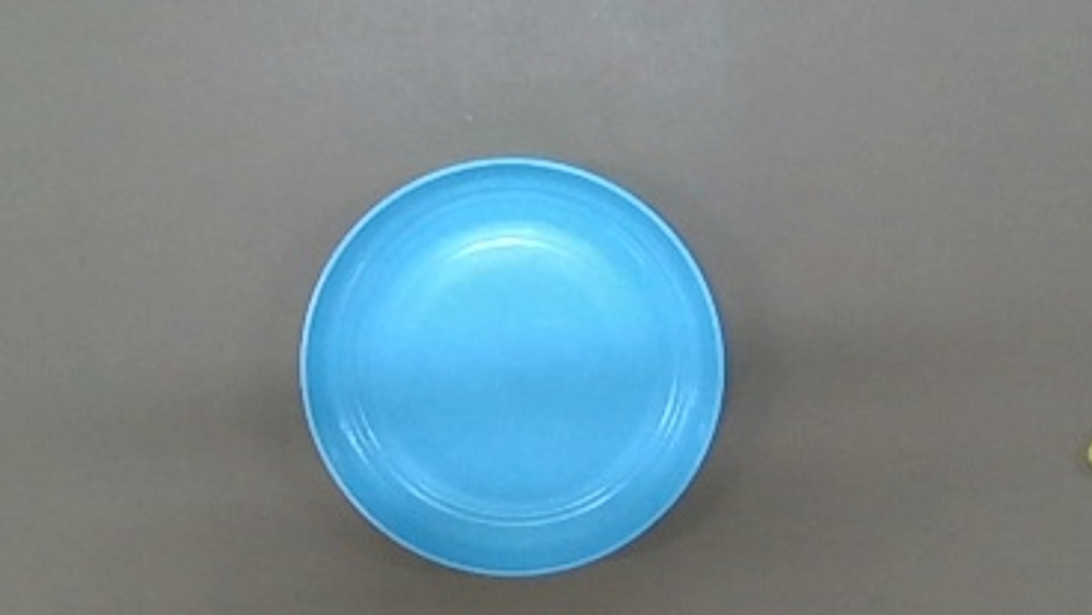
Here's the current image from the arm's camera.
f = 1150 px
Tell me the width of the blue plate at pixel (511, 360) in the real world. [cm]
19.8 cm.
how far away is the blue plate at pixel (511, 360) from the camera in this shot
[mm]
556 mm.
